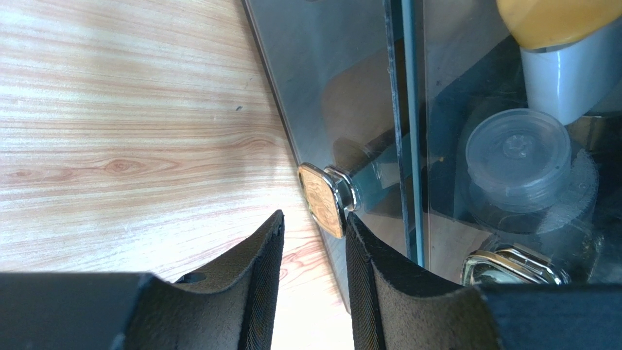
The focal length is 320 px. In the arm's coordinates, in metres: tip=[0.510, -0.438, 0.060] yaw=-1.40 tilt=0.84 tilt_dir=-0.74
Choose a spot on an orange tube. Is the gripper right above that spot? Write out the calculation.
Orange tube: at (559, 22)
Where the gripper would land: (313, 218)
Offset right in the image ~ 0.019 m
Offset up in the image ~ 0.082 m
Image right, in the arm's axes = (cos(yaw), sin(yaw)) = (cos(-1.40), sin(-1.40)) = (0.170, -0.985)
Image up, in the arm's axes = (-sin(yaw), cos(yaw)) = (0.985, 0.170)
Move = offset right * image right + offset up * image up = 0.019 * (0.170, -0.985) + 0.082 * (0.985, 0.170) = (0.084, -0.005) m
Target = tip + move = (0.510, -0.438) + (0.084, -0.005) = (0.594, -0.443) m
Distance to move = sqrt(0.084**2 + (-0.005)**2) = 0.084 m
Lined up (within 0.02 m)? 0.084 >= 0.02, so no
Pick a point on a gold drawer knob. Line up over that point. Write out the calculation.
Gold drawer knob: at (321, 200)
Where the gripper would land: (313, 218)
Offset right in the image ~ 0.002 m
Offset up in the image ~ 0.011 m
Image right, in the arm's axes = (cos(yaw), sin(yaw)) = (cos(-1.40), sin(-1.40)) = (0.170, -0.985)
Image up, in the arm's axes = (-sin(yaw), cos(yaw)) = (0.985, 0.170)
Move = offset right * image right + offset up * image up = 0.002 * (0.170, -0.985) + 0.011 * (0.985, 0.170) = (0.011, 0.000) m
Target = tip + move = (0.510, -0.438) + (0.011, 0.000) = (0.521, -0.438) m
Distance to move = sqrt(0.011**2 + 0.000**2) = 0.011 m
Lined up before moving (within 0.02 m)? 0.011 < 0.02, so yes
